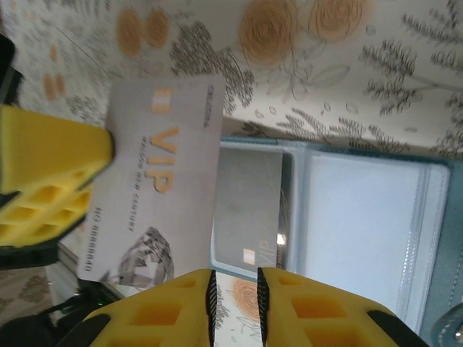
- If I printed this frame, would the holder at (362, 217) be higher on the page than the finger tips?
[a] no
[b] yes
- b
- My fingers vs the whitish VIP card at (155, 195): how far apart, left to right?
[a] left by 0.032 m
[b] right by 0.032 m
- a
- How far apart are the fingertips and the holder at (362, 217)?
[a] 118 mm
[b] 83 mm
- b
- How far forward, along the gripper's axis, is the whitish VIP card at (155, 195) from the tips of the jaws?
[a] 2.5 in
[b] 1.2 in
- b
